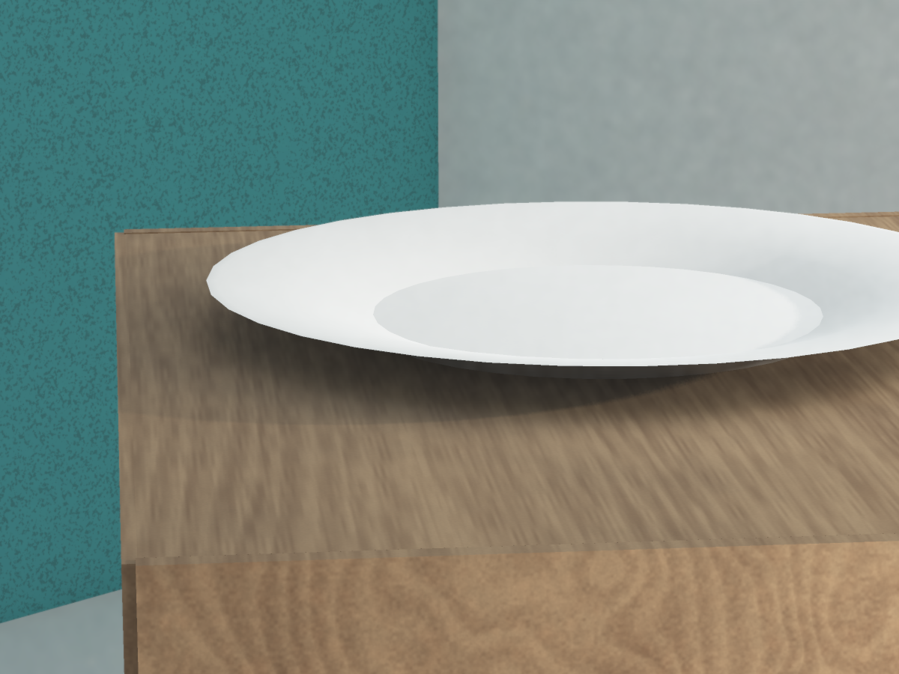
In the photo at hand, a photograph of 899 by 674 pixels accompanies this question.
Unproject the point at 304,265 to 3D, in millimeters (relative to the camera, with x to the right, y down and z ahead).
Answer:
(-48, -24, 1117)

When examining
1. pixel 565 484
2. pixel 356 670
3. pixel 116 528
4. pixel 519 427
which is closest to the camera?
pixel 356 670

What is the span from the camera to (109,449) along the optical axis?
4.722m

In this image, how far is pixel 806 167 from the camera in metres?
4.604

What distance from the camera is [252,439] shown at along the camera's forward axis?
94.4 centimetres

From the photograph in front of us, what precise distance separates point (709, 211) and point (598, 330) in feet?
0.478

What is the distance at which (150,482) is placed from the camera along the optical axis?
2.954ft

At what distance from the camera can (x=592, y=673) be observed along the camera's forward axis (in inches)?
33.18

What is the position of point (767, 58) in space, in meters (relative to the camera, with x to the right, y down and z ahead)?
(0.439, -0.385, 4.620)

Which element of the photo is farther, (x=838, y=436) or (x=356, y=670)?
(x=838, y=436)

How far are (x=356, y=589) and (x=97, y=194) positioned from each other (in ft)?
12.596

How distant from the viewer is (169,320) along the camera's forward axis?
109.3 centimetres

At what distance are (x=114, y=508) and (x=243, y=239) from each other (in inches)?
140.10

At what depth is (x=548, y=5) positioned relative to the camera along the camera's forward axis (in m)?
4.894

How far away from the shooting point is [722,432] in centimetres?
95.0

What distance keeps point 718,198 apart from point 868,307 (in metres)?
3.670

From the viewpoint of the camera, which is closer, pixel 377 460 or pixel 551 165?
pixel 377 460
